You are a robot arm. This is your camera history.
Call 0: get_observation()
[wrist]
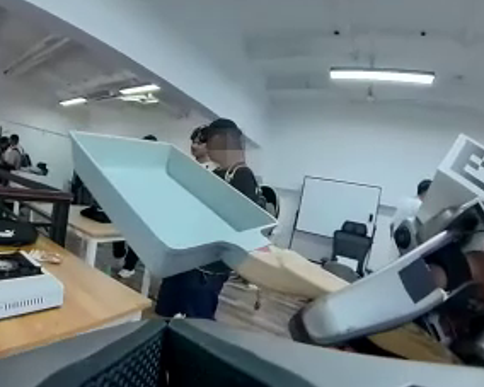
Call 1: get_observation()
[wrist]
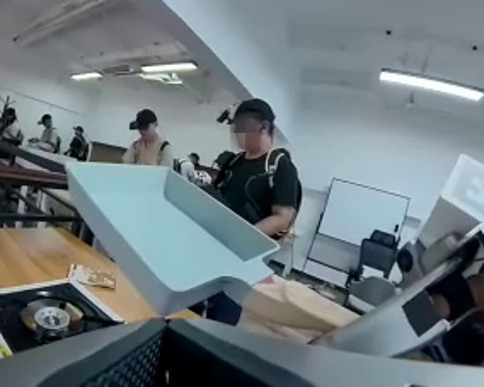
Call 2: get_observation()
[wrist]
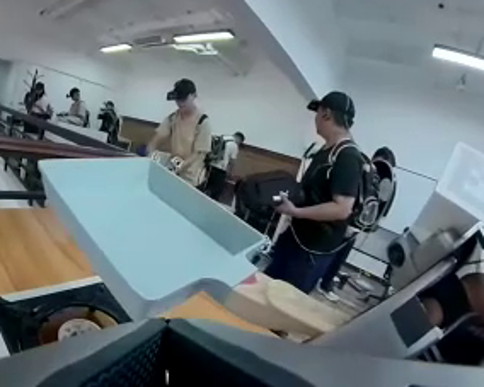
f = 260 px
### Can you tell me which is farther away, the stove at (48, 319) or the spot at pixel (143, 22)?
The spot at pixel (143, 22)

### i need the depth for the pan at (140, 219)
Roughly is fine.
1 ft

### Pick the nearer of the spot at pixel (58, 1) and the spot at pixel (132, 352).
The spot at pixel (132, 352)

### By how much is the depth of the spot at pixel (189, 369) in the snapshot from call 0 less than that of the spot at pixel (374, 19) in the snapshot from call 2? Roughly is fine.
9 ft

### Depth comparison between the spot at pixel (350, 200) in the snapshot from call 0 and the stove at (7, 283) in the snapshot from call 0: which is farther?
The spot at pixel (350, 200) in the snapshot from call 0

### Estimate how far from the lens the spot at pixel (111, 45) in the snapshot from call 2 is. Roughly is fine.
16 ft

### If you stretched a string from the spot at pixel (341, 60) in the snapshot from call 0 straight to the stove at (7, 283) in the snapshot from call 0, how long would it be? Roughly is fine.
14 ft

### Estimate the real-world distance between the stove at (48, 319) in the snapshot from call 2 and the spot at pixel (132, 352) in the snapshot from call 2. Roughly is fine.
1 ft

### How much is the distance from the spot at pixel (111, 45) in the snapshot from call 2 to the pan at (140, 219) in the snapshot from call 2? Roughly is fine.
21 ft

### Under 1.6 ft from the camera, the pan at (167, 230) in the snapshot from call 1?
Yes

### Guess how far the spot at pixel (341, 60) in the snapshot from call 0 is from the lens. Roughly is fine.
12 ft

